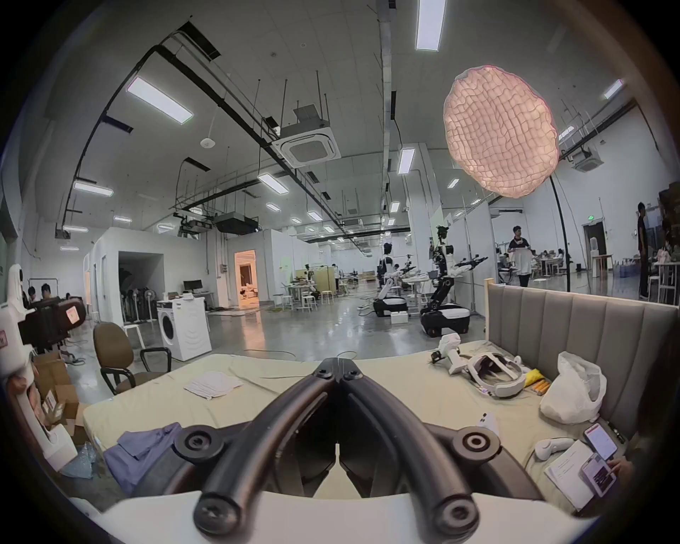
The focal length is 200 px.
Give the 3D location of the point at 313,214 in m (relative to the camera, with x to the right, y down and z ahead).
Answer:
(-1.074, -2.346, 7.894)

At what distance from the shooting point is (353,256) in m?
8.058

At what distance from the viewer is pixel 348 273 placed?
8022 millimetres

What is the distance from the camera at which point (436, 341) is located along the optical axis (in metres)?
2.340

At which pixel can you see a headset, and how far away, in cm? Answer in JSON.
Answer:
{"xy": [495, 375], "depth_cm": 59.3}

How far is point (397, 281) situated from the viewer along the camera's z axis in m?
4.320

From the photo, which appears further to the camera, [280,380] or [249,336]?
[249,336]

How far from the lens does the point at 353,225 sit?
8.413m

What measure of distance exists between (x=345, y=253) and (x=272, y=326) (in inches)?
181.54

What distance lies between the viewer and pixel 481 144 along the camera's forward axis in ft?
2.990

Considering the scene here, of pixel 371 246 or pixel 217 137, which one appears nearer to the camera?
pixel 217 137

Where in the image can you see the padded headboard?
(574, 323)

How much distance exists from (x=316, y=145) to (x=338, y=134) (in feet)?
9.466

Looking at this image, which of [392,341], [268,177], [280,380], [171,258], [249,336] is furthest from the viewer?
[171,258]

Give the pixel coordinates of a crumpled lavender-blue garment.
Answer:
(139, 452)

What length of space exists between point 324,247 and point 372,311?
410.8 cm

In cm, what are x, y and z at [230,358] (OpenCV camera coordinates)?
(-79.1, 61.7, 122.4)

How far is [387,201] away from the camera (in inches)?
312.33

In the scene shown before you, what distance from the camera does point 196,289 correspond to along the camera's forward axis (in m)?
6.511

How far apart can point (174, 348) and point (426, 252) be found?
21.261 ft
